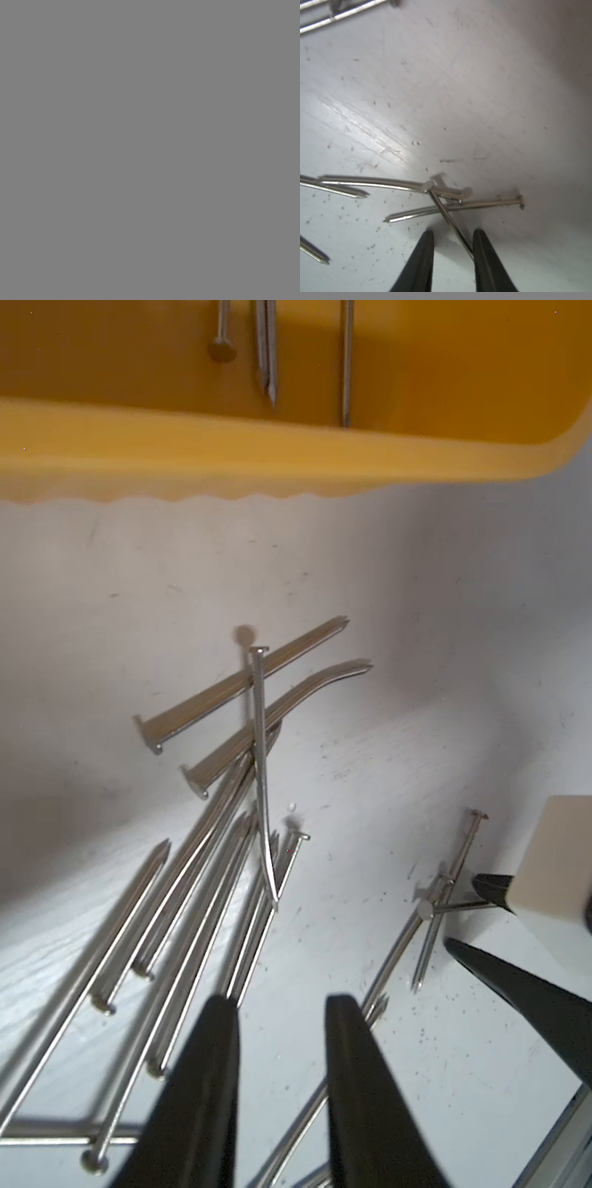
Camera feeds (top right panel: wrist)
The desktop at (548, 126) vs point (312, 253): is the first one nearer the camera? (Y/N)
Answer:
Y.
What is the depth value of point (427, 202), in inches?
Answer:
Approx. 3 inches.
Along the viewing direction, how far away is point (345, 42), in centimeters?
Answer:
Approx. 6 centimeters.
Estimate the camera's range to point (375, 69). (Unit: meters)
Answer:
Approx. 0.07 meters.
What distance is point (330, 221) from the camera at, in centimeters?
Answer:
Approx. 9 centimeters.
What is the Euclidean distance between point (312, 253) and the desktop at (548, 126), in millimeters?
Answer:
Approx. 144 millimeters.
